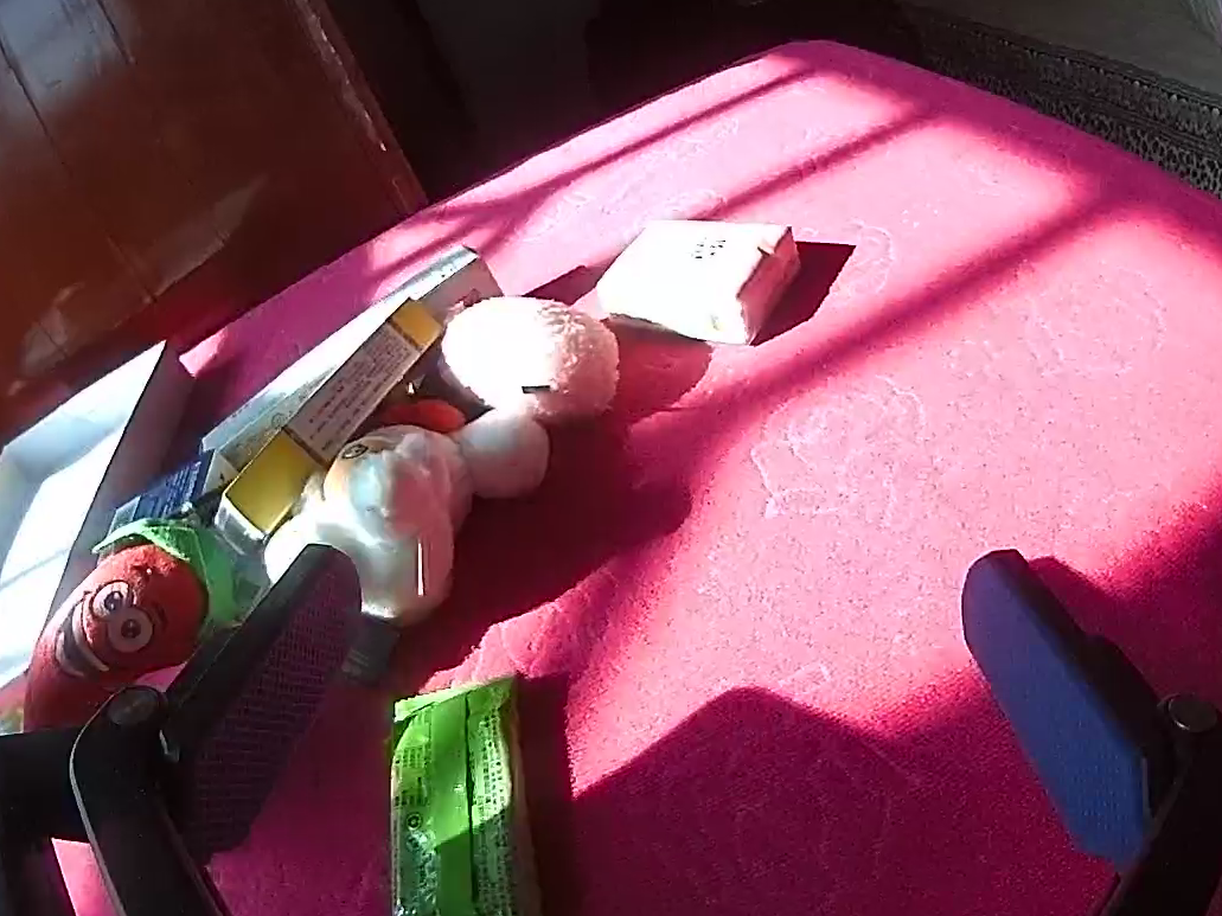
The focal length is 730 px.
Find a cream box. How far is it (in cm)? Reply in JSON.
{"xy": [705, 277], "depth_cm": 28.7}
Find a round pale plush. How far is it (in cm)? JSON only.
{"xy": [533, 354], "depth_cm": 26.4}
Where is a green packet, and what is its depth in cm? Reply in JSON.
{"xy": [462, 828], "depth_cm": 15.9}
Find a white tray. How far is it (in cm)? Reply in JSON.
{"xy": [40, 520], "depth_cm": 41.1}
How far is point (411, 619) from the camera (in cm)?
22.1
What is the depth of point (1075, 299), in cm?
23.5
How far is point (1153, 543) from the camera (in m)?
0.16
